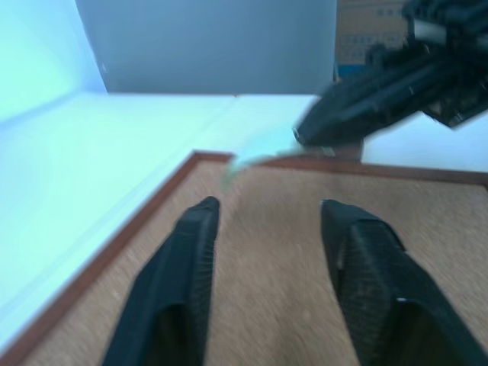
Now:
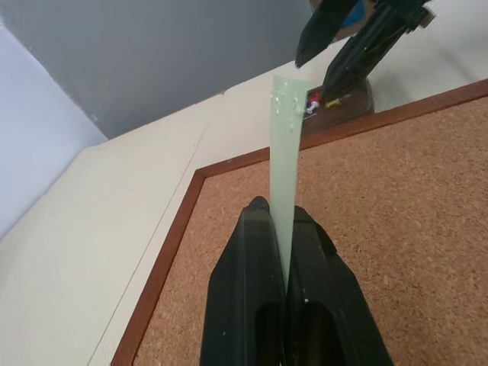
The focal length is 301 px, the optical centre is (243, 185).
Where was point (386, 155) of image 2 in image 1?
[359, 196]
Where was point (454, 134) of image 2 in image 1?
[415, 200]
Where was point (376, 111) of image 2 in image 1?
[362, 162]
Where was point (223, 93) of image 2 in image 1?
[236, 96]
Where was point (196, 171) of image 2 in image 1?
[192, 150]
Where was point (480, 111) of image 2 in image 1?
[438, 191]
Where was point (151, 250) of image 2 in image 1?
[128, 203]
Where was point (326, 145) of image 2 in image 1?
[314, 172]
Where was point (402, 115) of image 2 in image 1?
[382, 172]
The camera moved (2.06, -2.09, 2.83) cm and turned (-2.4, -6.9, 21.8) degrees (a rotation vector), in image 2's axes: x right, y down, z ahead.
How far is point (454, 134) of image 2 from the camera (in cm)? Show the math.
Same point in image 1: (415, 200)
Lens distortion: small
With the camera's turn undone = (415, 200) rotated by (2.4, 6.9, -21.8) degrees = (457, 111)
Parallax in y = 111 − 134 = -23 px
Pixels from centre = 111 − 185 = -74 px
Depth = (focal length × move down − pixels from centre × move ahead) / parallax = (301 × (-2.09) − (-74) × 2.83) / (-23) = (-629.09 − (-209.42)) / (-23) = -419.67 / (-23) = 18.2 cm
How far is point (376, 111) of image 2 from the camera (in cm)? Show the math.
Same point in image 1: (362, 162)
Lens distortion: small
With the camera's turn undone = (362, 162) rotated by (2.4, 6.9, -21.8) degrees = (385, 96)
Parallax in y = 96 − 111 = -15 px
Pixels from centre = 96 − 185 = -89 px
Depth = (focal length × move down − pixels from centre × move ahead) / parallax = (301 × (-2.09) − (-89) × 2.83) / (-15) = (-629.09 − (-251.87)) / (-15) = -377.22 / (-15) = 25.1 cm
